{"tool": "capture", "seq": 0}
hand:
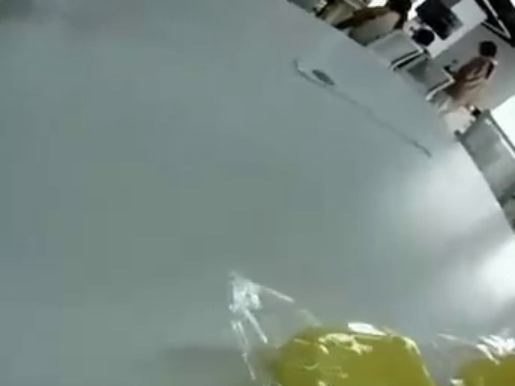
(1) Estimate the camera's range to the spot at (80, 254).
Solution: 11.7 centimeters
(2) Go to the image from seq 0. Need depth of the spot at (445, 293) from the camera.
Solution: 23.9 centimeters
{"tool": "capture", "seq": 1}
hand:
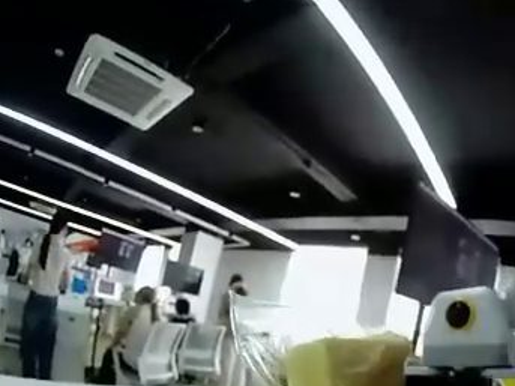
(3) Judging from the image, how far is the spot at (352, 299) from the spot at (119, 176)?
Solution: 420.0 centimeters
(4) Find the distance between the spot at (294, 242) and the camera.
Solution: 549.6 centimeters
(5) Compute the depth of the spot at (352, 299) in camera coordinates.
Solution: 438.7 centimeters
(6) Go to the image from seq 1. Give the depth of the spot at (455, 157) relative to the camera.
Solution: 241.8 centimeters
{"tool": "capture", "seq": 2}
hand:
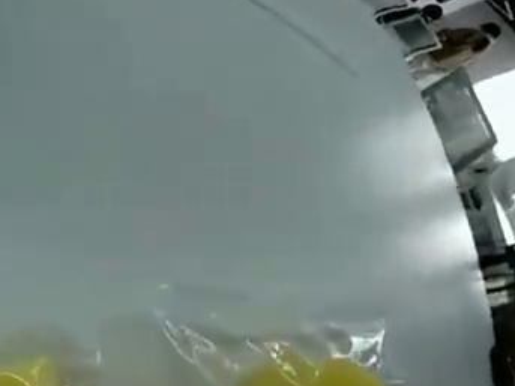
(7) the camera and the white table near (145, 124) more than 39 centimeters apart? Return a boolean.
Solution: false
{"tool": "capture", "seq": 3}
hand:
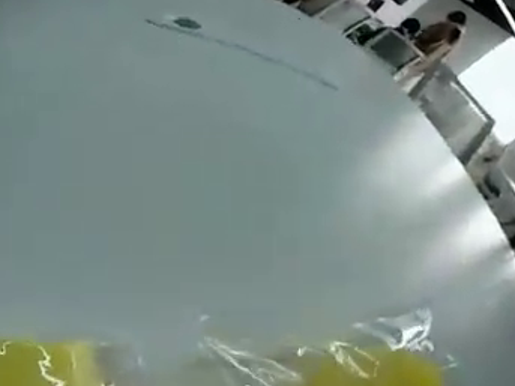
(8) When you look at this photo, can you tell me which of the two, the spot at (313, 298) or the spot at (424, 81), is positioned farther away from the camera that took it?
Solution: the spot at (424, 81)
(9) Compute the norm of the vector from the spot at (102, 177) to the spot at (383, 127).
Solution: 41.9 centimeters
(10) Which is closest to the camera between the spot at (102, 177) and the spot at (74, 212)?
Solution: the spot at (74, 212)
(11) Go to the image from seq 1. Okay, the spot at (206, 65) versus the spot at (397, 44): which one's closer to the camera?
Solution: the spot at (397, 44)
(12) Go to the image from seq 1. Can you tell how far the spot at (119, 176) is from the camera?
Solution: 489.8 centimeters
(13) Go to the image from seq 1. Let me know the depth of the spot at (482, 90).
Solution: 172.7 centimeters
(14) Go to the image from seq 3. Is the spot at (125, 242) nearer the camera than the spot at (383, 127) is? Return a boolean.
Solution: true
